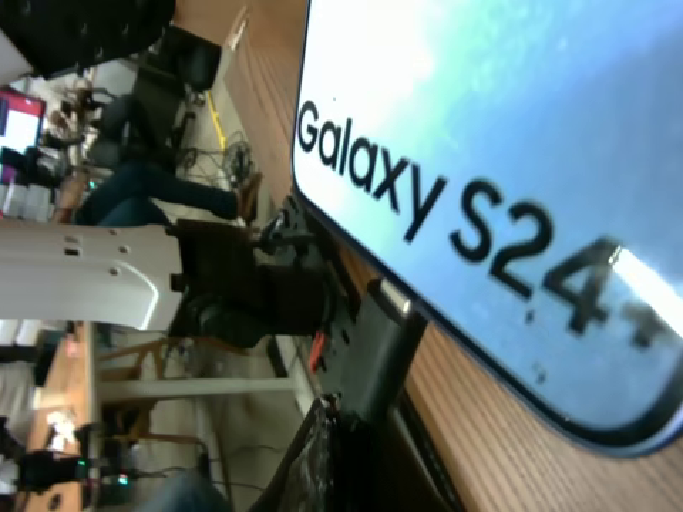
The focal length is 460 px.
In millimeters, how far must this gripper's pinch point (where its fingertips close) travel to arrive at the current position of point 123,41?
174

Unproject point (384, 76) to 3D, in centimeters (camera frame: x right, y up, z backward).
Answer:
(0.6, 2.4, -6.0)

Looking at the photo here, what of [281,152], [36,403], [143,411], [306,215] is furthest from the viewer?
[143,411]

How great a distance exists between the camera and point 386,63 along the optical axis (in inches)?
2.35

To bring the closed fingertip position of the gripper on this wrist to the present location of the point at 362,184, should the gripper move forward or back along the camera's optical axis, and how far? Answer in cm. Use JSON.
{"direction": "back", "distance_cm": 2.9}

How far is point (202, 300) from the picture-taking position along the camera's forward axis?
334 millimetres

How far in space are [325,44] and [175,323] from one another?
0.305m

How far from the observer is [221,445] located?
8.250 feet

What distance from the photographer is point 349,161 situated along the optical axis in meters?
0.068

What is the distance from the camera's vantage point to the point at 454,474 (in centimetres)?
32.0

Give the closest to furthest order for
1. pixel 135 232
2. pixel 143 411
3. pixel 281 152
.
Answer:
1. pixel 135 232
2. pixel 281 152
3. pixel 143 411

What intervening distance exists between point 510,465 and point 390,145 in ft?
0.949

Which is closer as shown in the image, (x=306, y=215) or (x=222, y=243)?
(x=222, y=243)

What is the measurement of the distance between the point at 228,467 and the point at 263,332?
2.327 metres

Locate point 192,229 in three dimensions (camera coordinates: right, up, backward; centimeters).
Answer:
(-11.0, 2.0, -34.7)

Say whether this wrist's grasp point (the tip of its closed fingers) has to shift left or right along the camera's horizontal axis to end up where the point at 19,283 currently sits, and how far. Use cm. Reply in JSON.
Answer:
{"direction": "left", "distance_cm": 19.5}

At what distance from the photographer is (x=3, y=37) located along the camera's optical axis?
0.559 ft

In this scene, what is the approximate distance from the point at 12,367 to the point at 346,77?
2.727 metres

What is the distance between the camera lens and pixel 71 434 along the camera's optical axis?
54.55 inches

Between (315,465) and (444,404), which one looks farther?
(444,404)

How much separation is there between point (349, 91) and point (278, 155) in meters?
0.544

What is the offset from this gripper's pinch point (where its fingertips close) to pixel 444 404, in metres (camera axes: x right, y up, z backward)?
(0.071, -0.074, -0.240)

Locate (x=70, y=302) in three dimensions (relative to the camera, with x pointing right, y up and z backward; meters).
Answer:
(-0.172, -0.029, -0.301)

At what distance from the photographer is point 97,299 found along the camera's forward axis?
0.307m

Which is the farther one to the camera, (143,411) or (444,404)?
(143,411)

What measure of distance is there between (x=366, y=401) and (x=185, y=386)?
88.65 inches

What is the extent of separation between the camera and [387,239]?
0.062 m
